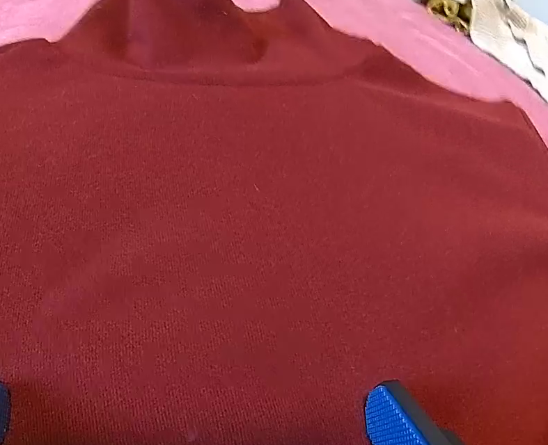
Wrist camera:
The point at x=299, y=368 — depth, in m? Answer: 0.104
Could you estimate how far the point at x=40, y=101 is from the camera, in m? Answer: 0.155
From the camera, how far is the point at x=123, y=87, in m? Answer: 0.172
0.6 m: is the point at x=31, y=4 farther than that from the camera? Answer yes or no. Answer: No.
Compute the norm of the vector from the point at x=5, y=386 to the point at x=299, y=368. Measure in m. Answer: 0.072
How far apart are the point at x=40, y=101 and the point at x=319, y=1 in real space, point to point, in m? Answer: 0.330
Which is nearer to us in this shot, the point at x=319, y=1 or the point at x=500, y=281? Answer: point at x=500, y=281
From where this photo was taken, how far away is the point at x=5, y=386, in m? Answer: 0.078
